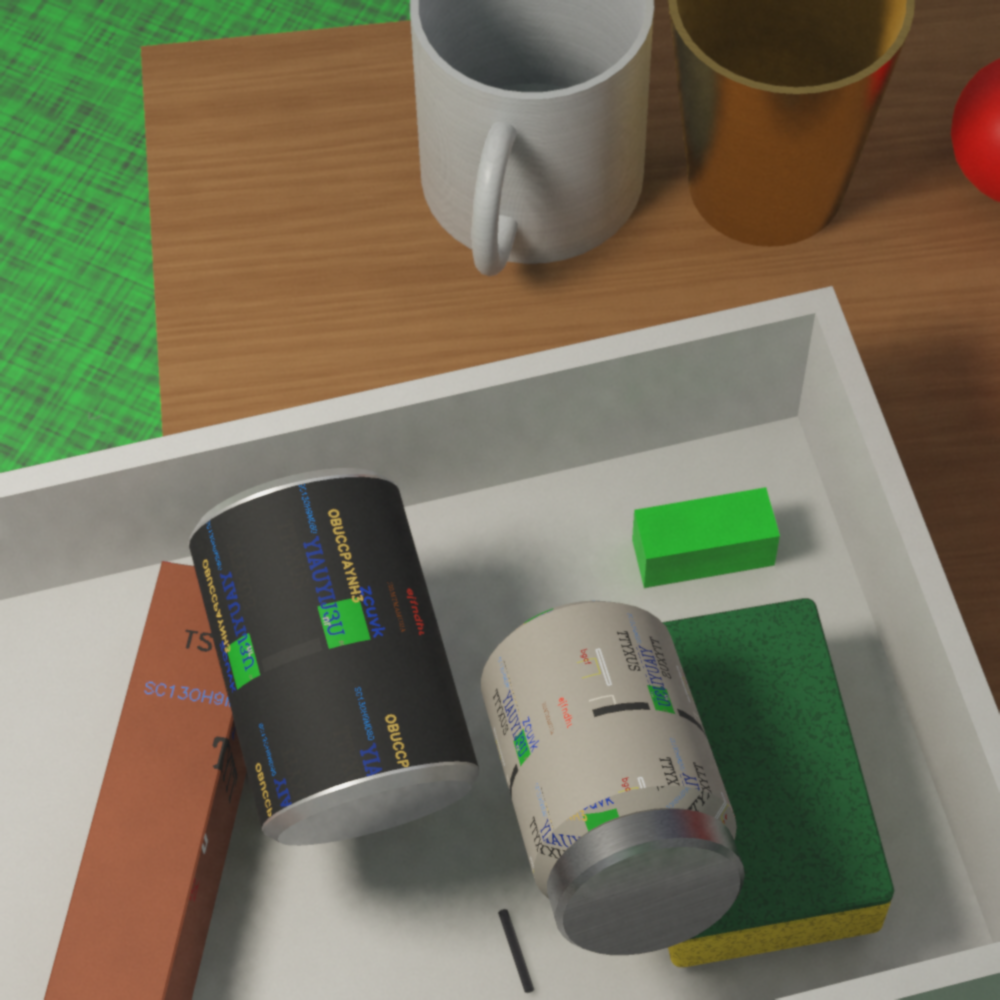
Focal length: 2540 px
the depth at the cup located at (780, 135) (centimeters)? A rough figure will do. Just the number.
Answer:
94
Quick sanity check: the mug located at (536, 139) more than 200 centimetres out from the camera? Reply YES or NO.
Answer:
NO.
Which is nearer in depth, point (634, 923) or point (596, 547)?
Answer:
point (634, 923)
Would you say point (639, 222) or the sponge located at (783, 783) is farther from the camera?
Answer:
point (639, 222)
